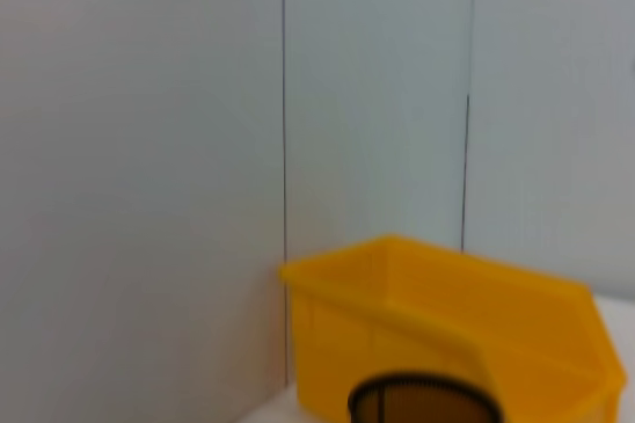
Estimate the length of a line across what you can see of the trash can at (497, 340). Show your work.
Physical size ≈ 23.5 cm
Opposite edges: (292, 330), (613, 346)
Size in the image = √((613 − 292)² + (346 − 330)²) = 321 px
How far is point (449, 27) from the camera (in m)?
0.85
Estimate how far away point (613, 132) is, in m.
0.82
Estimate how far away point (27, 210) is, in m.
0.40
